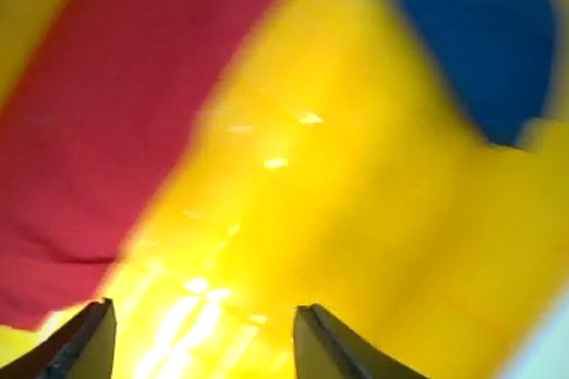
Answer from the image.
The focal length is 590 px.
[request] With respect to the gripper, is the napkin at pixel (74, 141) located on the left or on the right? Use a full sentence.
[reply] The napkin at pixel (74, 141) lies to the gripper's left.
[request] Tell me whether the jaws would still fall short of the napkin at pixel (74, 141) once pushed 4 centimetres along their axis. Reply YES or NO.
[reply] YES
